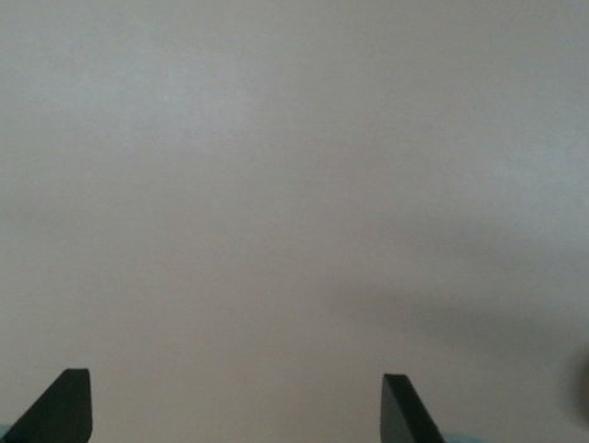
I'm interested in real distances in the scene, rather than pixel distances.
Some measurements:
<question>What's the distance between the point at (55,345) and the point at (58,360)? Use a full sentence.</question>
<answer>The direct distance between the point at (55,345) and the point at (58,360) works out to 2.0 centimeters.</answer>
<question>depth from camera for the point at (58,360)
Use a full sentence.</question>
<answer>The point at (58,360) has a depth from the camera of 60.1 centimeters.</answer>
<question>How far from the camera would you say the point at (547,64) is? Use a full sentence.</question>
<answer>Looking through the camera, the point at (547,64) is about 54.7 centimeters away.</answer>
<question>Not the pixel distance, the real one: how far is the point at (545,335) from the point at (547,64)? Use a full sentence.</question>
<answer>The distance of the point at (545,335) from the point at (547,64) is about 30.2 centimeters.</answer>
<question>please estimate depth for the point at (55,345)
Use a full sentence.</question>
<answer>The camera depth at the point at (55,345) is 60.0 centimeters.</answer>
